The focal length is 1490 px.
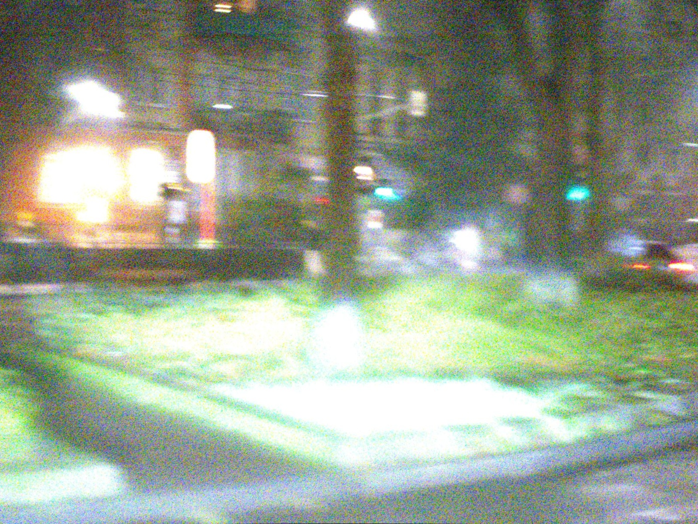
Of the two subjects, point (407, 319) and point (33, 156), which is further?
point (33, 156)

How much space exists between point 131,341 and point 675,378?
16.2 ft

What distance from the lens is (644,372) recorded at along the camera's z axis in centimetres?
1388

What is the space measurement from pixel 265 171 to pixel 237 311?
51.5 metres

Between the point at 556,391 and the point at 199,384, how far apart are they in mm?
3023

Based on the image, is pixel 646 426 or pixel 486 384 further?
pixel 486 384

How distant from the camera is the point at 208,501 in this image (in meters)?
8.07

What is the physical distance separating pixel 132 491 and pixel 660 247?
19357 mm

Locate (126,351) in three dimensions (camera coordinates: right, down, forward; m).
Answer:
(-2.04, 0.82, 13.74)

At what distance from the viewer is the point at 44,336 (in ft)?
47.9

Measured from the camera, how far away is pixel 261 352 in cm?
1334

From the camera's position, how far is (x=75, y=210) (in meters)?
59.7

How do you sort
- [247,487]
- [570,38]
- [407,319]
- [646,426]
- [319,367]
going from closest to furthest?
1. [247,487]
2. [646,426]
3. [319,367]
4. [407,319]
5. [570,38]

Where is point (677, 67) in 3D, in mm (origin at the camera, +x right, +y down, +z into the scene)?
(4947, -2912, 22509)

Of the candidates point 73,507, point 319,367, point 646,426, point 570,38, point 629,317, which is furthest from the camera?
point 570,38

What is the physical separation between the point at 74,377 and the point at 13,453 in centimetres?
531

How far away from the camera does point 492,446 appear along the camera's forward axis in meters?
9.84

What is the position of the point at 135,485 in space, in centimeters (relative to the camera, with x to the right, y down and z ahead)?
(-117, 121, 817)

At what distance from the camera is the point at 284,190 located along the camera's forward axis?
67.4 meters

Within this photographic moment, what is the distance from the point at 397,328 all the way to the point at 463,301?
338cm

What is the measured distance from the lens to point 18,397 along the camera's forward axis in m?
8.59

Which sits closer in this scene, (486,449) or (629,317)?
(486,449)

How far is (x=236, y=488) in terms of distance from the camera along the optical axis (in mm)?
8489
